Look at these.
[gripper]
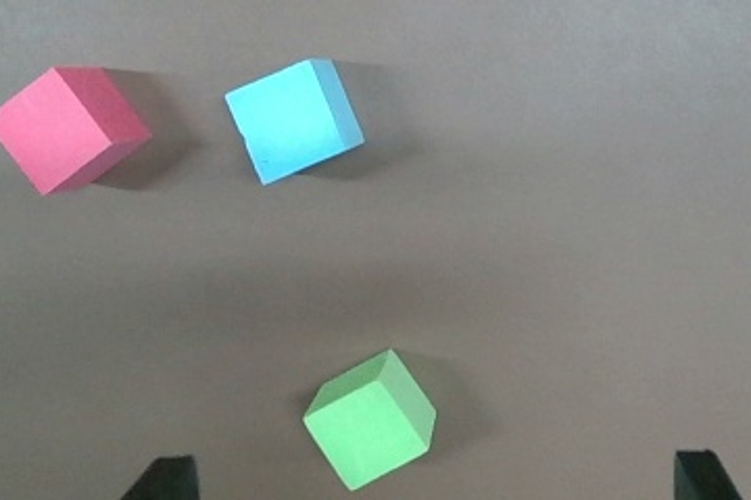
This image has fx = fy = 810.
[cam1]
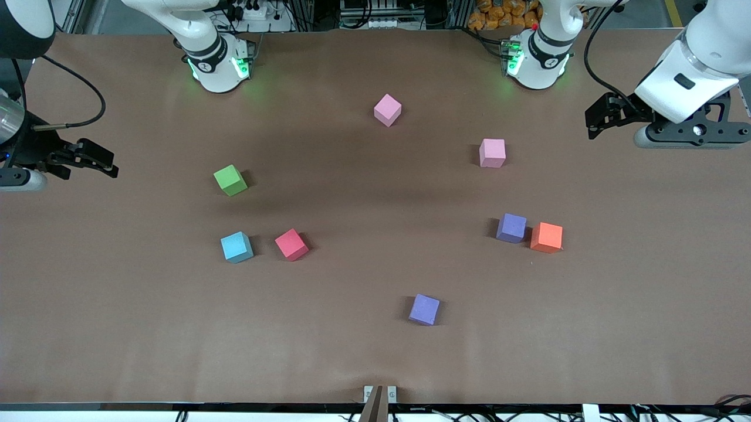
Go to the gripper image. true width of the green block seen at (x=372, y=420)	0.077 meters.
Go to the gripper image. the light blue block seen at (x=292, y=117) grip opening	0.071 meters.
